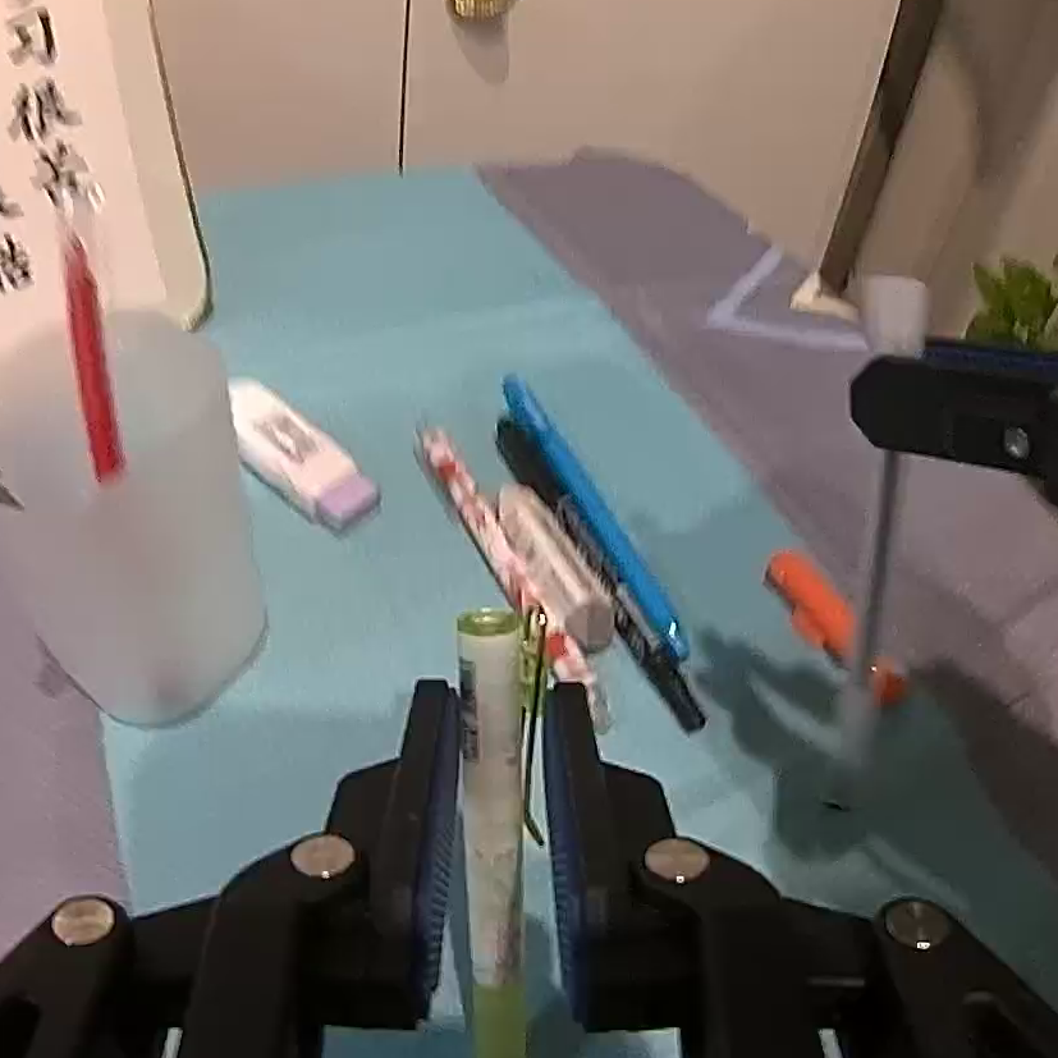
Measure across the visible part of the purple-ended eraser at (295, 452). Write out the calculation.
Physical size ≈ 2.9 cm
Edges: (267, 488), (317, 426)
Size in pixels = √((317 - 267)² + (488 - 426)²) = 80 px
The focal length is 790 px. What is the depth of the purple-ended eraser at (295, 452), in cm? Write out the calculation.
Distance from the camera = focal length · physical size / size in pixels = 790 · 2.9 / 80 = 28.6 cm
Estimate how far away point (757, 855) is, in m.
0.197
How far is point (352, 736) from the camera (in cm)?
21.4
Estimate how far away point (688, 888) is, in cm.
7.3
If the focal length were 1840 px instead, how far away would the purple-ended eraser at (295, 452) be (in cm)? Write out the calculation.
Distance from the camera = focal length · physical size / size in pixels = 1840 · 2.9 / 80 = 66.7 cm
